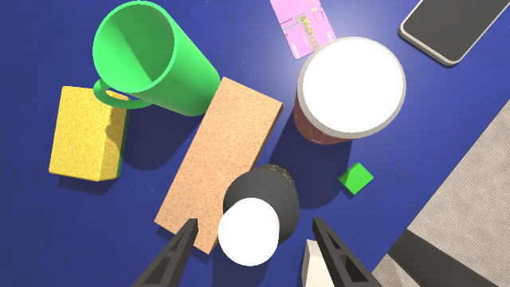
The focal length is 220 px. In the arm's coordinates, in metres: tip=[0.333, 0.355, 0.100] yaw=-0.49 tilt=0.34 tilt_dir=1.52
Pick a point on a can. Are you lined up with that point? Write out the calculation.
Can: pixel (348, 91)
Going straight down, the gripper lands at: (265, 202)
Gap right in the image ≈ 0.061 m
Gap up in the image ≈ 0.081 m
Image right, in the arm's axes = (cos(yaw), sin(yaw)) = (cos(-0.49), sin(-0.49)) = (0.882, -0.471)
Image up, in the arm's axes = (-sin(yaw), cos(yaw)) = (0.471, 0.882)
Move = gap right × image right + gap up × image up = 0.061 × (0.882, -0.471) + 0.081 × (0.471, 0.882) = (0.092, 0.043) m
Target = tip + move = (0.333, 0.355) + (0.092, 0.043) = (0.425, 0.398) m
Distance to move = √(0.092² + 0.043²) = 0.102 m
Lined up (within 0.02 m)? 0.102 ≥ 0.02, so no
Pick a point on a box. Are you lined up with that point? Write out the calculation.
Box: pixel (218, 159)
Going straight down, the gripper lands at: (265, 202)
Gap right in the image ≈ -0.059 m
Gap up in the image ≈ 0.033 m
Image right, in the arm's axes = (cos(yaw), sin(yaw)) = (cos(-0.49), sin(-0.49)) = (0.882, -0.471)
Image up, in the arm's axes = (-sin(yaw), cos(yaw)) = (0.471, 0.882)
Move = gap right × image right + gap up × image up = -0.059 × (0.882, -0.471) + 0.033 × (0.471, 0.882) = (-0.036, 0.057) m
Target = tip + move = (0.333, 0.355) + (-0.036, 0.057) = (0.297, 0.412) m
Distance to move = √((-0.036)² + 0.057²) = 0.067 m
Lined up (within 0.02 m)? 0.067 ≥ 0.02, so no
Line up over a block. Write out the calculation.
Block: pixel (355, 178)
Going straight down, the gripper lands at: (265, 202)
Gap right in the image ≈ 0.092 m
Gap up in the image ≈ 0.010 m
Image right, in the arm's axes = (cos(yaw), sin(yaw)) = (cos(-0.49), sin(-0.49)) = (0.882, -0.471)
Image up, in the arm's axes = (-sin(yaw), cos(yaw)) = (0.471, 0.882)
Move = gap right × image right + gap up × image up = 0.092 × (0.882, -0.471) + 0.010 × (0.471, 0.882) = (0.086, -0.035) m
Target = tip + move = (0.333, 0.355) + (0.086, -0.035) = (0.419, 0.320) m
Distance to move = √(0.086² + (-0.035)²) = 0.093 m
Lined up before moving (within 0.02 m)? 0.093 ≥ 0.02, so no
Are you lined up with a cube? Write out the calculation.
Cube: pixel (315, 267)
Going straight down, the gripper lands at: (265, 202)
Gap right in the image ≈ 0.042 m
Gap up in the image ≈ -0.075 m
Image right, in the arm's axes = (cos(yaw), sin(yaw)) = (cos(-0.49), sin(-0.49)) = (0.882, -0.471)
Image up, in the arm's axes = (-sin(yaw), cos(yaw)) = (0.471, 0.882)
Move = gap right × image right + gap up × image up = 0.042 × (0.882, -0.471) + (-0.075) × (0.471, 0.882) = (0.002, -0.086) m
Target = tip + move = (0.333, 0.355) + (0.002, -0.086) = (0.335, 0.269) m
Distance to move = √(0.002² + (-0.086)²) = 0.086 m
Lined up (within 0.02 m)? 0.086 ≥ 0.02, so no
